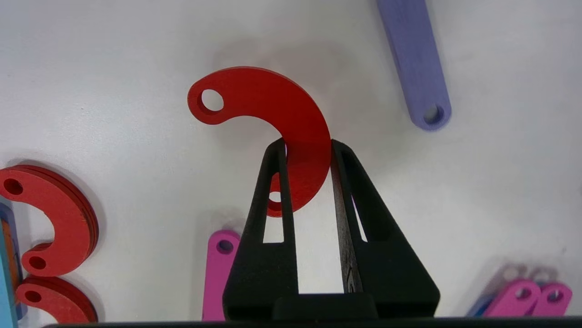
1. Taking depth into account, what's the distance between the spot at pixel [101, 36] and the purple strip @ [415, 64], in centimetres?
15.0
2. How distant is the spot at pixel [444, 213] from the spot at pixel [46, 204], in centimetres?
22.5
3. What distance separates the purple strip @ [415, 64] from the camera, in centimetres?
13.5
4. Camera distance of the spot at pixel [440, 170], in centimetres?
16.1
